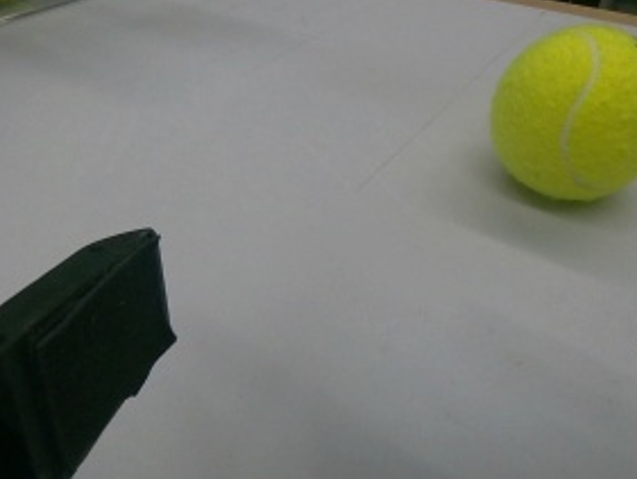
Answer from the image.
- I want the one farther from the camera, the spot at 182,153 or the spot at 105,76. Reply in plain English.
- The spot at 105,76 sits farther back.
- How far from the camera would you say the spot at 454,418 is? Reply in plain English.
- The camera is 5 in from the spot at 454,418.
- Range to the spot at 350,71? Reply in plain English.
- The camera is 12 in from the spot at 350,71.
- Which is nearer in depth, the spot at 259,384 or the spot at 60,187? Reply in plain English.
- Closer: the spot at 259,384
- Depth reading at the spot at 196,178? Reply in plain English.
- Somewhere near 9 in.
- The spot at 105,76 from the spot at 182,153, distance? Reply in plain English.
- Just about 4 in.
